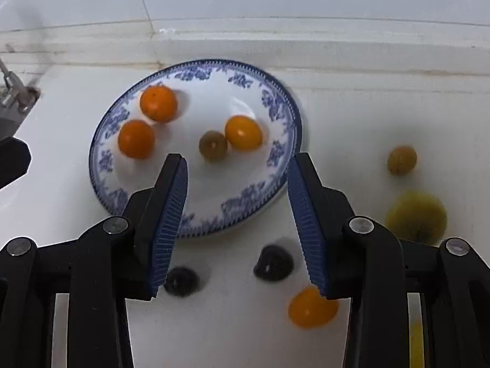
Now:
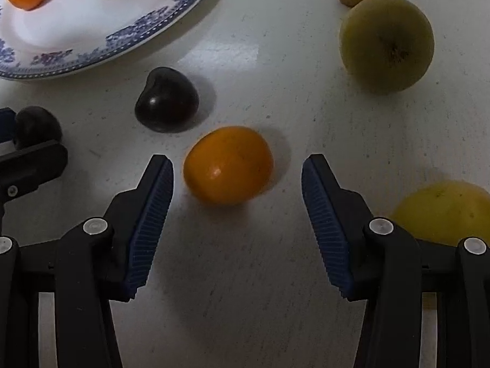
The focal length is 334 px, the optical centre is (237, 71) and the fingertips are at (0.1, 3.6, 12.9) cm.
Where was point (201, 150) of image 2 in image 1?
[298, 300]
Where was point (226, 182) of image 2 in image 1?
[312, 318]
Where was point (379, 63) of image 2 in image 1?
[407, 243]
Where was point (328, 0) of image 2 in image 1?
[381, 172]
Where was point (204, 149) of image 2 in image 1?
[300, 300]
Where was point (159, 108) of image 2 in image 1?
[270, 272]
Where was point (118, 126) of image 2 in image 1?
[241, 282]
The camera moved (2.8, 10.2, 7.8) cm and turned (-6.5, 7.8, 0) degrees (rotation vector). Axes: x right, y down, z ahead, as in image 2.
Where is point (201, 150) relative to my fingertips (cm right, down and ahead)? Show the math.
Same point in image 1: (298, 300)
Lens distortion: too large to triangulate
Depth by eye ~ 12.3 cm
Right of the camera = (x - centre x) * depth / focal length = (201 - 237) * 12.3 / 334 = -1.3 cm
Down from the camera = (y - centre y) * depth / focal length = (150 - 71) * 12.3 / 334 = 2.9 cm
From the fingertips = (right, down, depth) - fingertips = (-1.3, 2.9, 12.3) - (0.1, 3.6, 12.9) = (-1.4, -0.7, -0.6) cm
Would closing now pinch that exact spot? yes
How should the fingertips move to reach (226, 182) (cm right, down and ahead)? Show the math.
Same point in image 1: (312, 318)
Lens distortion: too large to triangulate
Depth by eye ~ 11.5 cm
Right of the camera ~ -0.4 cm
Down from the camera ~ 4.0 cm
From the fingertips = (right, down, depth) - fingertips = (-0.4, 4.0, 11.5) - (0.1, 3.6, 12.9) = (-0.5, 0.4, -1.4) cm
Would closing now pinch that exact spot? yes
